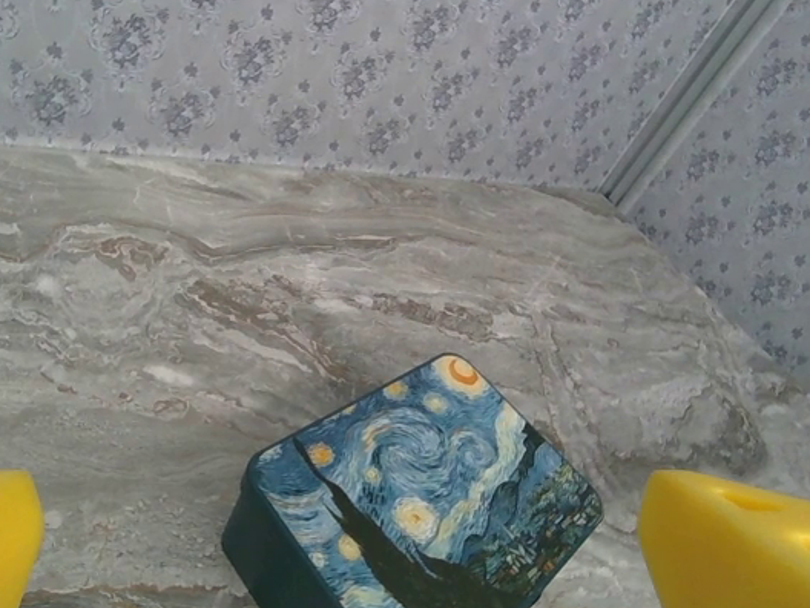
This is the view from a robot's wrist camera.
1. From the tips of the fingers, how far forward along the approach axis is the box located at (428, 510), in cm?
approximately 14.9 centimeters
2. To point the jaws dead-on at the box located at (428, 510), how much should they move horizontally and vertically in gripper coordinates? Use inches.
2.0 inches right; 6.4 inches down
